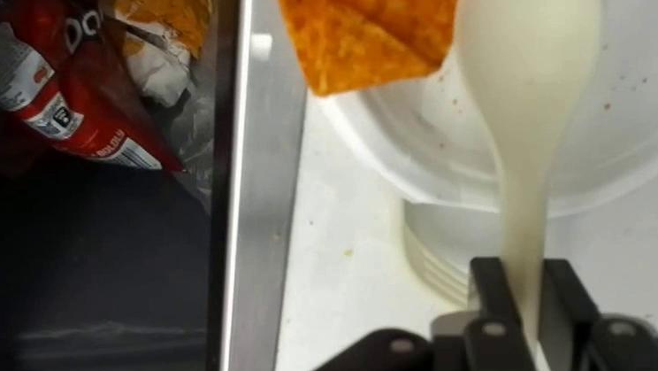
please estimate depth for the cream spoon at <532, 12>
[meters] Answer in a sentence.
Relative to the camera, the cream spoon at <532, 12> sits at a depth of 0.166 meters.
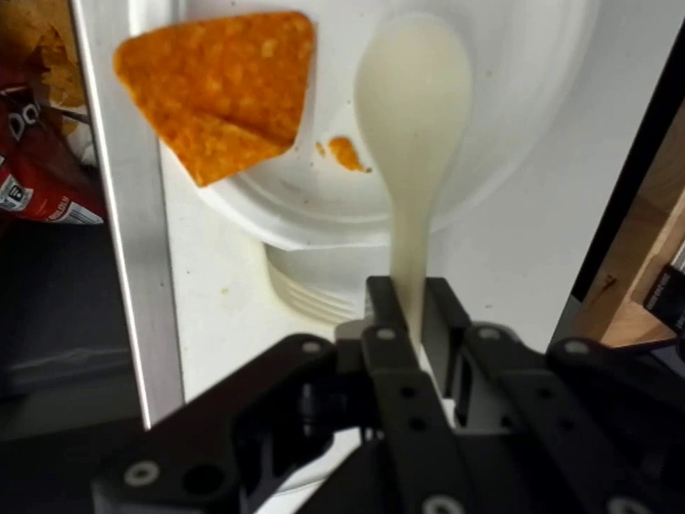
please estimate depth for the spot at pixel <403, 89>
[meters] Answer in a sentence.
Relative to the camera, the spot at pixel <403, 89> sits at a depth of 0.169 meters.
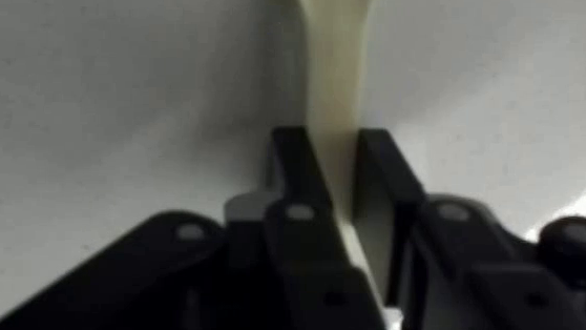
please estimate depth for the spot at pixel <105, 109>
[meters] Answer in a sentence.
Relative to the camera, the spot at pixel <105, 109> sits at a depth of 0.160 meters.
